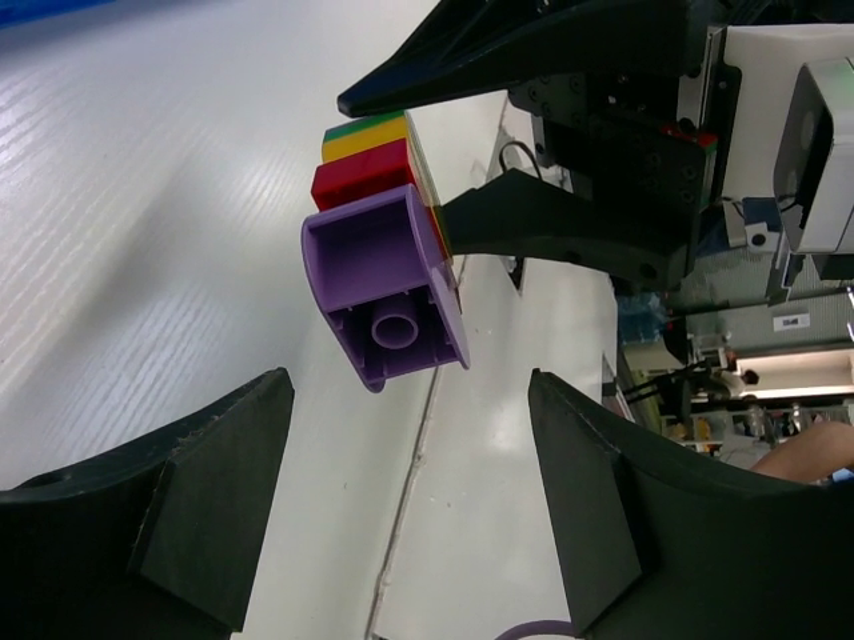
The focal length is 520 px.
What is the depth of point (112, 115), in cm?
24.2
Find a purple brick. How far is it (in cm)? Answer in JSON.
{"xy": [371, 254], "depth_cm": 15.0}
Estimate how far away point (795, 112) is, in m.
0.149
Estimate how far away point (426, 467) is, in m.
0.420
